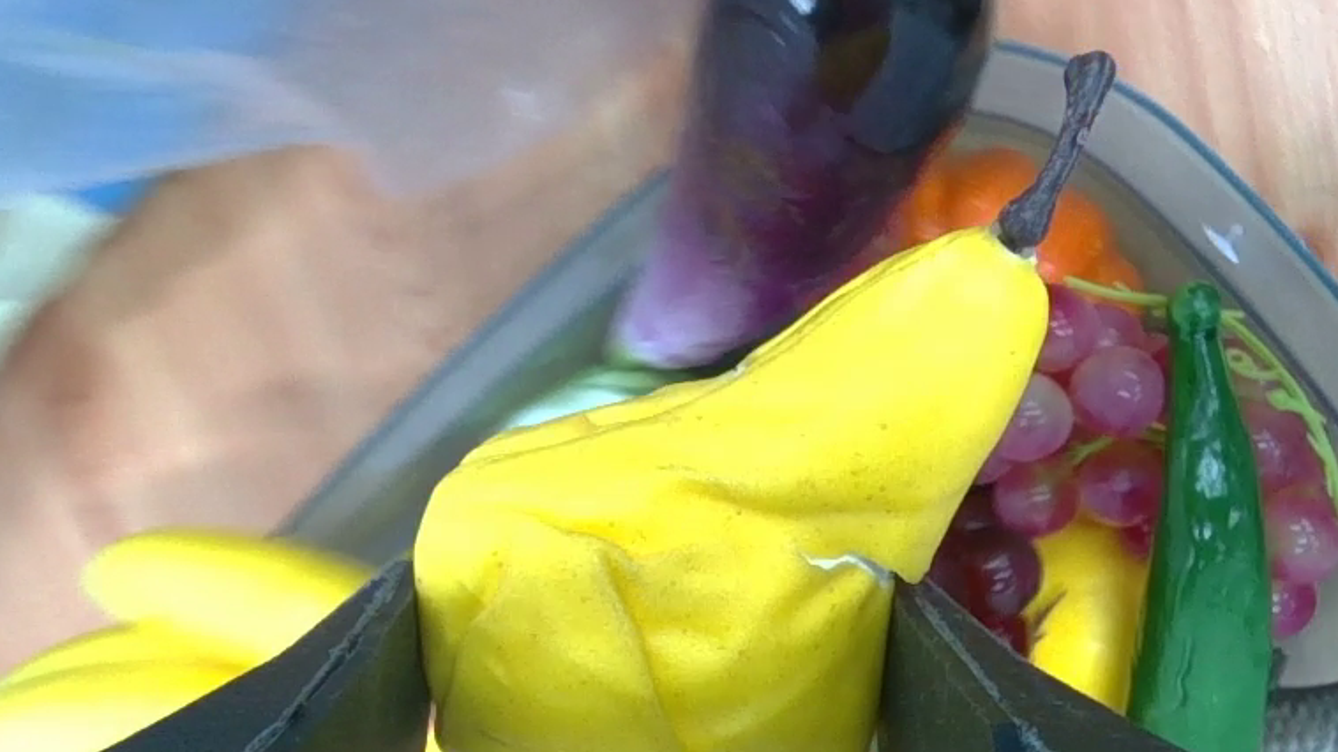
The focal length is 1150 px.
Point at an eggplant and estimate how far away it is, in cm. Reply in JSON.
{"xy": [825, 83], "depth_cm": 16.8}
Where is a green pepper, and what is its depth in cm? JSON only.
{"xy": [1210, 560], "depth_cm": 22.2}
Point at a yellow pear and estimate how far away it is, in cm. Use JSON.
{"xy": [719, 560], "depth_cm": 12.9}
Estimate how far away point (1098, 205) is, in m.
0.238
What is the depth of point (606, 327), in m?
0.294
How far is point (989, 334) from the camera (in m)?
0.134
